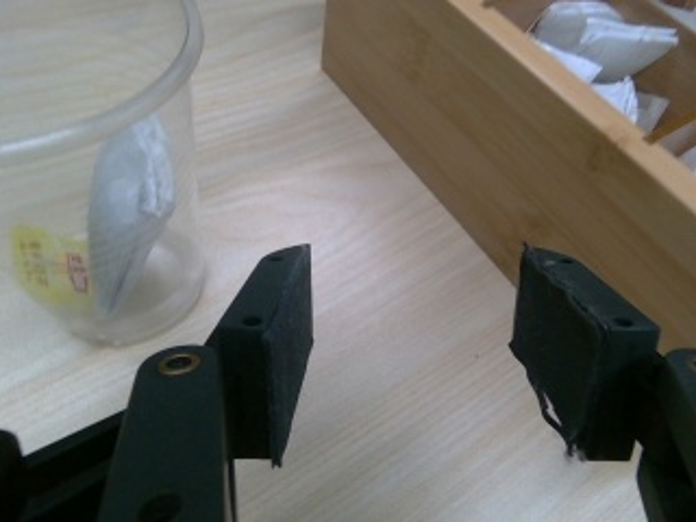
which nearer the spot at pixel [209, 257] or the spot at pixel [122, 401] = The spot at pixel [122, 401].
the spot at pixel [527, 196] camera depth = 160 mm.
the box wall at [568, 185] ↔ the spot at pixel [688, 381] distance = 94 mm.
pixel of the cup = [55, 164]
